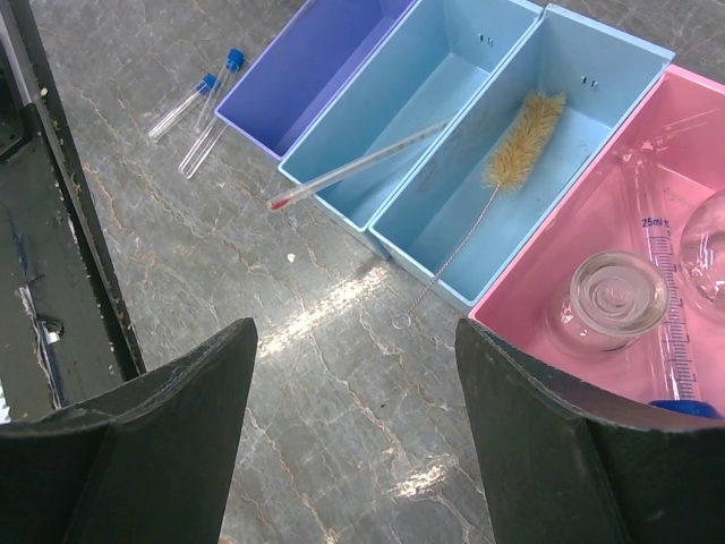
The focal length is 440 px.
The distance from the gripper fingertips to the light blue bin located at (605, 68) is what?
Answer:
22.8 cm
The pink bin located at (681, 113) — how far ahead of the fingertips along the approach axis?
Answer:
14.0 cm
